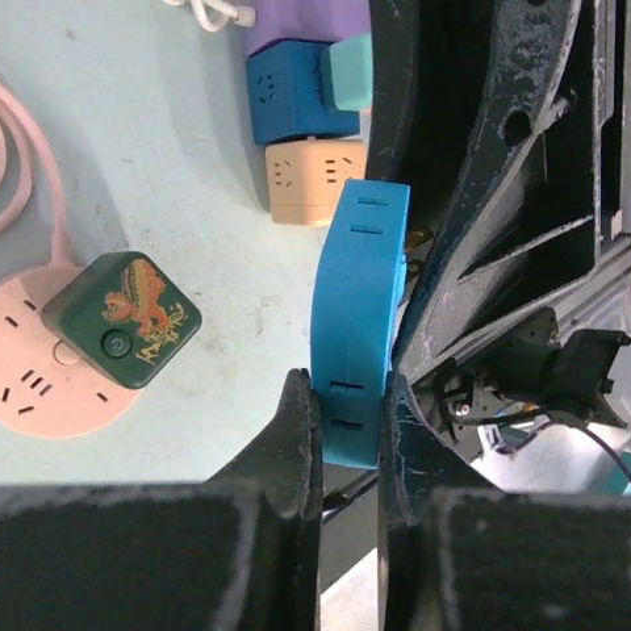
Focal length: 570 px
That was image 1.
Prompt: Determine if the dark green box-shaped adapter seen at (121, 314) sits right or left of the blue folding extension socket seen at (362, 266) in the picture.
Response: left

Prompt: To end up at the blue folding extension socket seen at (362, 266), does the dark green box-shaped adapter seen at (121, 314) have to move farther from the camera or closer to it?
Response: closer

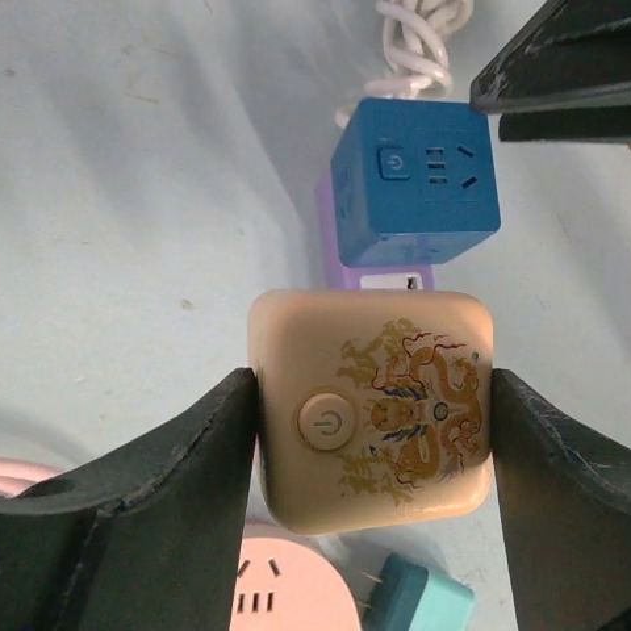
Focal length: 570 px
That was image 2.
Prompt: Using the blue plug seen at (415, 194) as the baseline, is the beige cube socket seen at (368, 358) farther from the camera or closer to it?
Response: closer

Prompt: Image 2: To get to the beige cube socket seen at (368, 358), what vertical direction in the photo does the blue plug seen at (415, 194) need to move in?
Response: down

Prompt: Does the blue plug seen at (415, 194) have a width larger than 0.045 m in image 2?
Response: Yes

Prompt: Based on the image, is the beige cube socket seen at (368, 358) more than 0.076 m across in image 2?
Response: No

